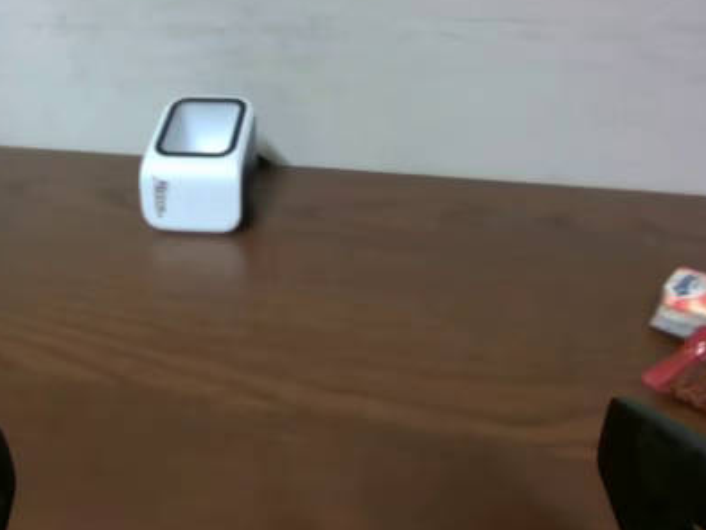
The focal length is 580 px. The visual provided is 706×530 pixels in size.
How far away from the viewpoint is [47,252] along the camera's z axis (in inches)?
18.33

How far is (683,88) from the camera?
1.809 ft

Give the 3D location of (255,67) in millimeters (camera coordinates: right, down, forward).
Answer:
(-99, -200, 579)

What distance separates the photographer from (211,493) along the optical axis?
28.2cm

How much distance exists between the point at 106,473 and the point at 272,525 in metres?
0.09

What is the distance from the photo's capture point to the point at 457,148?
1.979 feet

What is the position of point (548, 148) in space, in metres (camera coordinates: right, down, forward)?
(0.191, -0.115, 0.593)

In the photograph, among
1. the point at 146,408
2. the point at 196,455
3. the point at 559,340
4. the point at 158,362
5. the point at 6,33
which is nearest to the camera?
the point at 196,455

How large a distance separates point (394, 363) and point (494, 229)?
20.7cm

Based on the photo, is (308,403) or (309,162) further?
(309,162)

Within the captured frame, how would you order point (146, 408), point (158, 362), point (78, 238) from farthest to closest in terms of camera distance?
point (78, 238) > point (158, 362) > point (146, 408)

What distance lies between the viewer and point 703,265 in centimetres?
48.5

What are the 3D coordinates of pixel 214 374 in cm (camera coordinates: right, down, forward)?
(-8.5, 6.7, 35.2)

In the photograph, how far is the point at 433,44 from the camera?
0.55 meters

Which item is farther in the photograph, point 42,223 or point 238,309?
point 42,223

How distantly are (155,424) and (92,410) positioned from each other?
0.133 feet

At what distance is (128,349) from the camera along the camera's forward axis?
368 mm

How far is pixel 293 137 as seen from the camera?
2.022 feet

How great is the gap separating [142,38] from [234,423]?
1.427 ft

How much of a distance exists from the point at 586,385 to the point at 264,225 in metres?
0.29

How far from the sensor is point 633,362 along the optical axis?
38.1cm

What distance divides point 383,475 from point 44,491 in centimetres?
16.9
